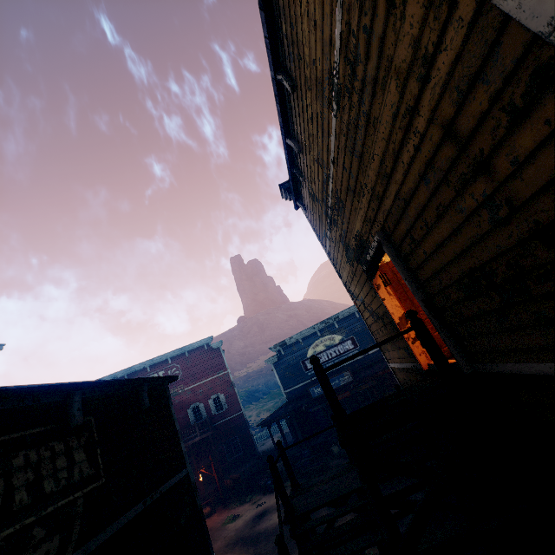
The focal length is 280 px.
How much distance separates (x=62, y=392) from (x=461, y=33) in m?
5.97

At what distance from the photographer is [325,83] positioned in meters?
4.04

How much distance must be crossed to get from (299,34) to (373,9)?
2.04 metres

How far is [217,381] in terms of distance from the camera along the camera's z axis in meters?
27.2

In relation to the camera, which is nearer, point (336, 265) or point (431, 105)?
point (431, 105)

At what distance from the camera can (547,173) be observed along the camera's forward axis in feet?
5.74

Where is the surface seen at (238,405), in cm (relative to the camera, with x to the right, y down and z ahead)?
(-371, 1230, 2669)

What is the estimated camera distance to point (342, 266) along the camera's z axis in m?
8.39

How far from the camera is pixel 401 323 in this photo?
555 cm

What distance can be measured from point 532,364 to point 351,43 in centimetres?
377

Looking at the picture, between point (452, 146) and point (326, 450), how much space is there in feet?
74.0

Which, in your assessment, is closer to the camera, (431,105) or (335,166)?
(431,105)

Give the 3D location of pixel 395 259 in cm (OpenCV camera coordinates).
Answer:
(183, -27, 428)

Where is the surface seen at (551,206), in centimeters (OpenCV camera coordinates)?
(180, -46, 182)

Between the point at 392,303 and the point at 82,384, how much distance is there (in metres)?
5.74

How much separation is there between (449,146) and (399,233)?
1.67 metres

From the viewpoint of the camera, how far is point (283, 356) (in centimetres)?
2441

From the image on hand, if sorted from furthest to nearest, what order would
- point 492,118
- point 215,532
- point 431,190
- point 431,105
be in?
point 215,532 > point 431,190 > point 431,105 > point 492,118

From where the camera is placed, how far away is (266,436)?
3931cm

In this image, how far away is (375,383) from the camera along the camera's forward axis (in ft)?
65.5

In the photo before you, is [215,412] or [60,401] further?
[215,412]

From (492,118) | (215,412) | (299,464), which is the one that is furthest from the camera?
(215,412)

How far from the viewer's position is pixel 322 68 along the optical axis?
390 cm
